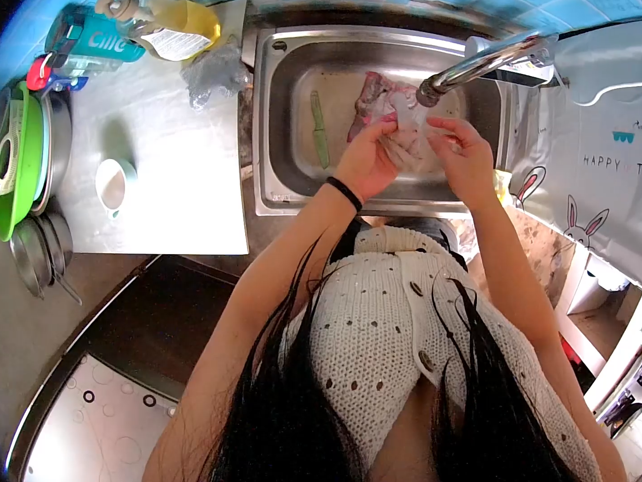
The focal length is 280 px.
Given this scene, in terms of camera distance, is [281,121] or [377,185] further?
[281,121]

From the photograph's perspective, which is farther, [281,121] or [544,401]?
[281,121]

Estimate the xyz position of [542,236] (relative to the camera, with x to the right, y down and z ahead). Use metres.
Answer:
(1.360, -0.035, 1.304)

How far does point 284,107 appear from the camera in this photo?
615mm

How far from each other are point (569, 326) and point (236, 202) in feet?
6.858

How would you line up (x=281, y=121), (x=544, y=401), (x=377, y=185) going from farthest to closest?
1. (x=281, y=121)
2. (x=377, y=185)
3. (x=544, y=401)

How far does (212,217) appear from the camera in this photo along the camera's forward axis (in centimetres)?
50.0

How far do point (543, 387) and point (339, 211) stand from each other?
275 millimetres

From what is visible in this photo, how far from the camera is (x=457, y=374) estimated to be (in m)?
0.166

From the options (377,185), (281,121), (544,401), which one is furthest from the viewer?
(281,121)

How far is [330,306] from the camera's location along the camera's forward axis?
0.219 m

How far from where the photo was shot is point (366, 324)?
18.9cm

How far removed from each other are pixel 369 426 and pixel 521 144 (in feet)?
2.099

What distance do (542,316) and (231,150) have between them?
0.538 m

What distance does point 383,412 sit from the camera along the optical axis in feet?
0.468

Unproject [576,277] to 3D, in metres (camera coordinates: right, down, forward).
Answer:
(1.675, 0.240, 1.227)

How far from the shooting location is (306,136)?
620 mm

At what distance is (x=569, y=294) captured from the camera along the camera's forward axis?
4.266 feet

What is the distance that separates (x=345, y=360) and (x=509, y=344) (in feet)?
0.420

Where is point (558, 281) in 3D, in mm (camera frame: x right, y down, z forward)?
(1620, 279, 1364)

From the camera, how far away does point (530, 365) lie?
0.486 ft

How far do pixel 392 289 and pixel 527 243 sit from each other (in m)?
1.534
